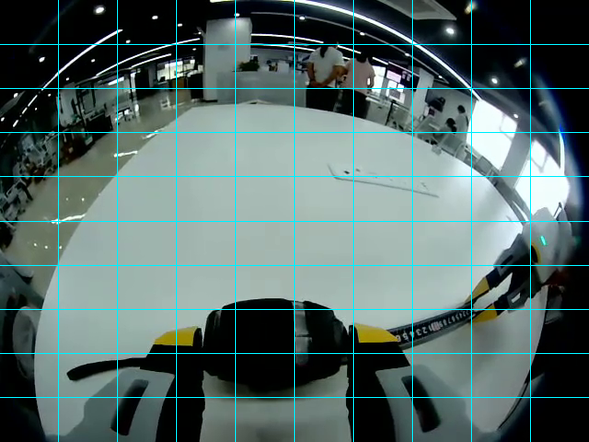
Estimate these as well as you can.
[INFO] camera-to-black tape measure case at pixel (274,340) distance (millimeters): 76
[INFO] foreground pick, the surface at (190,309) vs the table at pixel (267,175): surface at (190,309)
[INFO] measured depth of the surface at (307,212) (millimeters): 262
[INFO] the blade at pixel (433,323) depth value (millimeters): 153
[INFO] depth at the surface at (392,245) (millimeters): 239
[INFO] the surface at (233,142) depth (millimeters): 393
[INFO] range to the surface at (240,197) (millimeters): 268
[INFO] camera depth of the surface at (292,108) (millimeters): 693
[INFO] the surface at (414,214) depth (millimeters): 298
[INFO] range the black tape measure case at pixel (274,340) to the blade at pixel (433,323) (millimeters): 199
